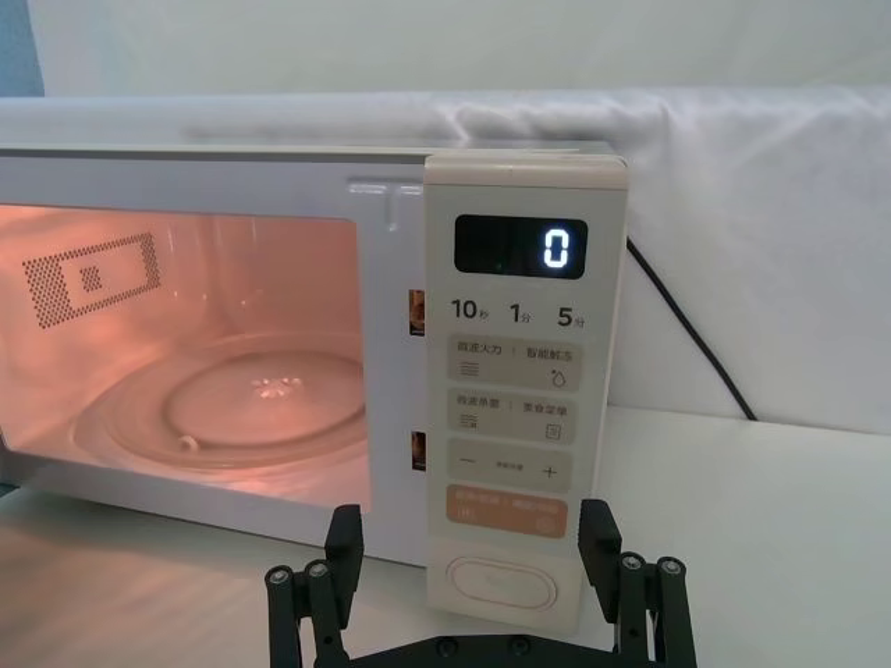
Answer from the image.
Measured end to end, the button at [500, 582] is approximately 6 centimetres.
